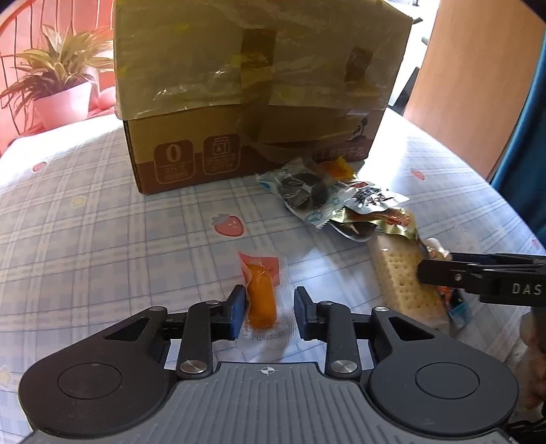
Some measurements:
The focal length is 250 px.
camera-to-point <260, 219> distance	226 millimeters.
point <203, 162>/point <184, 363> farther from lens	Point <203, 162>.
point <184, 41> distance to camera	138 millimeters.
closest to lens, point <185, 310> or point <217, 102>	Point <185, 310>.
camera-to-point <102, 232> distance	192 millimeters.
